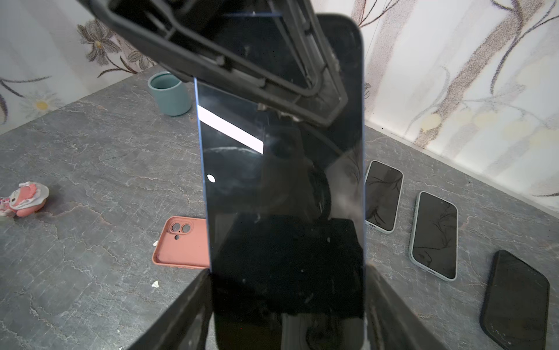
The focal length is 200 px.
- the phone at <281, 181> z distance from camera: 8.8 centimetres.
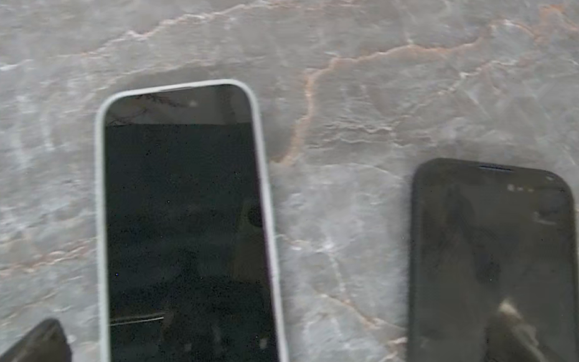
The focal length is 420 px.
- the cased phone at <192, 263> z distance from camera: 18.9 centimetres.
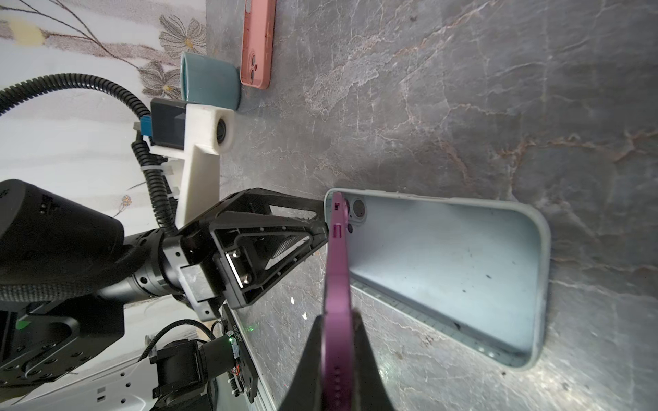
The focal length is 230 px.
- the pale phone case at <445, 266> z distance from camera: 13.6 centimetres.
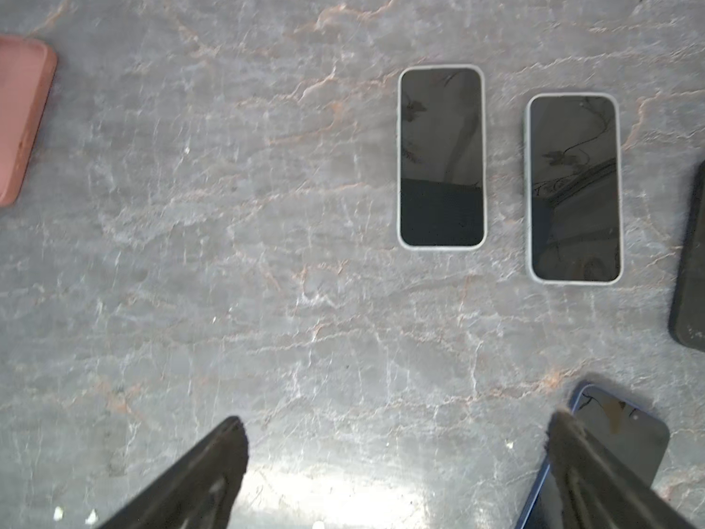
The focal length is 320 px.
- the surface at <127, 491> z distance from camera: 29.9 centimetres.
